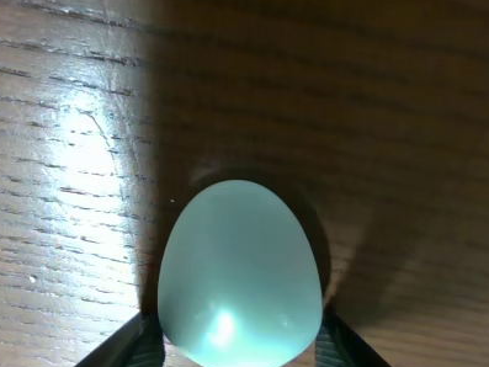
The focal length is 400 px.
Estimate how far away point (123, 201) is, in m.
0.076
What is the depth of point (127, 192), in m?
0.075
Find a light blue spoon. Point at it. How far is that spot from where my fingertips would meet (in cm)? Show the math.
Where the fingertips would meet: pixel (233, 344), depth ≈ 9.5 cm
Light blue spoon: pixel (239, 281), depth ≈ 7.4 cm
Forward = object depth - fingertip depth = 7.4 - 9.5 = -2.1 cm
Right of the fingertips ≈ 0.1 cm
Down from the fingertips ≈ -1.9 cm
Straight-line distance = √(forward² + right² + down²) = √((-2.1)² + 0.1² + (-1.9)²) = 2.8 cm
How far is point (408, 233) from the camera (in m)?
0.080
